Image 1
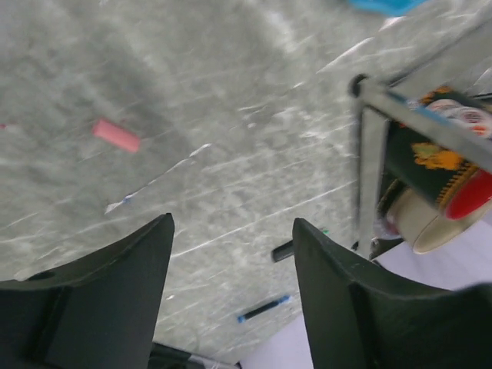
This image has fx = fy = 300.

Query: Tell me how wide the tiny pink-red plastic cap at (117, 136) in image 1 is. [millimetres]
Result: From the image, the width of the tiny pink-red plastic cap at (117, 136) in image 1 is estimated at 14 millimetres.
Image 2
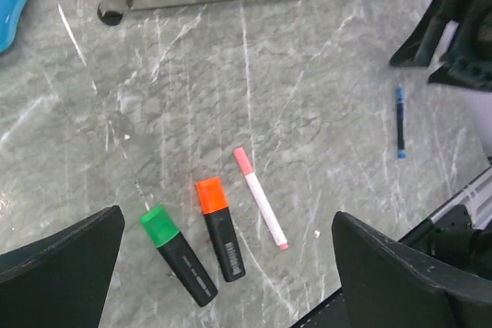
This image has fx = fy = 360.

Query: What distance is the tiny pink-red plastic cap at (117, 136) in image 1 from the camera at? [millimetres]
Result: From where the picture was taken, the tiny pink-red plastic cap at (117, 136) in image 1 is about 212 millimetres away.
